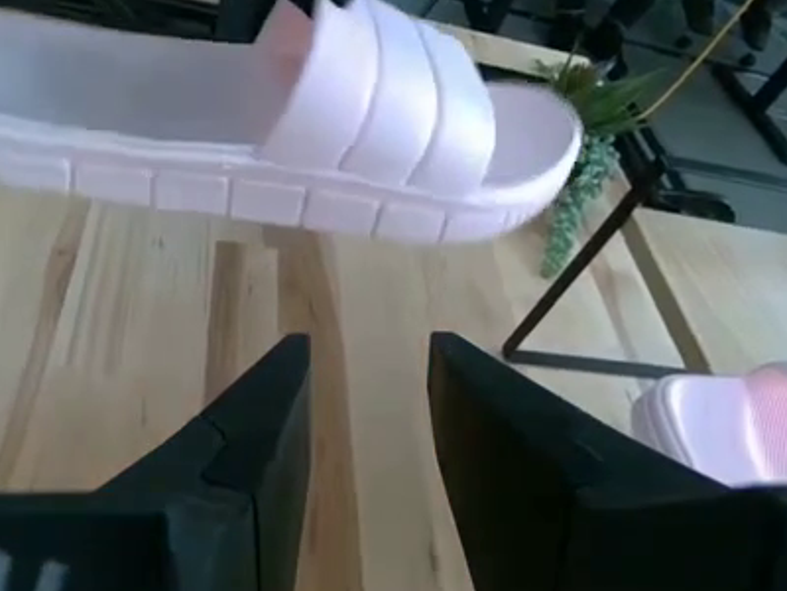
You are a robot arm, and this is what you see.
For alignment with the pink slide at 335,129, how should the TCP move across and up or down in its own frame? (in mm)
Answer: left by 7, then up by 24
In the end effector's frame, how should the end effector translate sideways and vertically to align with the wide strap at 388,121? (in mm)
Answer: right by 9, then up by 25
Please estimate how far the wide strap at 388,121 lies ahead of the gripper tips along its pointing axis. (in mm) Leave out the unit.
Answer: 89
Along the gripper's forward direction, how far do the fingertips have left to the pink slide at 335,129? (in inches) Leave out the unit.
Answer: 3.3
